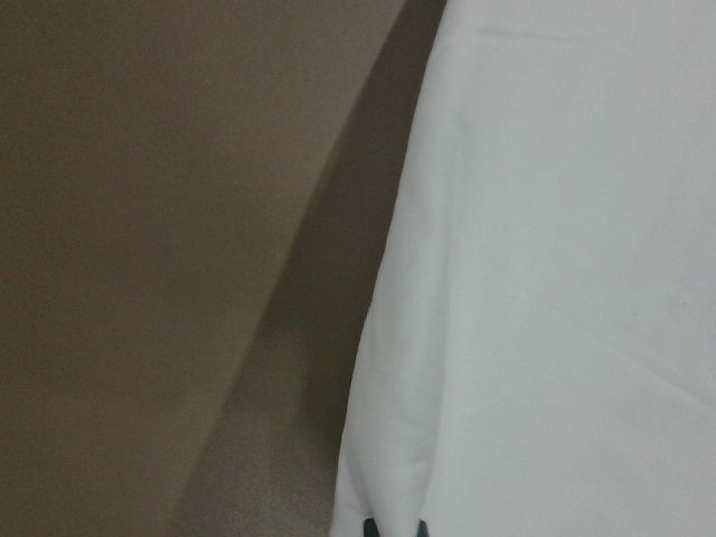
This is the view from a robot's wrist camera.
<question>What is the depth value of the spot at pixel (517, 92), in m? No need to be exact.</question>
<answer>0.19 m</answer>
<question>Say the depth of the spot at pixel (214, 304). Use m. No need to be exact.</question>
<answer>0.17 m</answer>
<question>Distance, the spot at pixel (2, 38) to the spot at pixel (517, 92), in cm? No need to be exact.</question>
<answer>17 cm</answer>
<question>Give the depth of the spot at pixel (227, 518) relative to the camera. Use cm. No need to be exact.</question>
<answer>18 cm</answer>
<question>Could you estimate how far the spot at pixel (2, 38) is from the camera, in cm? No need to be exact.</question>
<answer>15 cm</answer>
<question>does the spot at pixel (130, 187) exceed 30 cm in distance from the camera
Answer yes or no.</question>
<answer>no</answer>
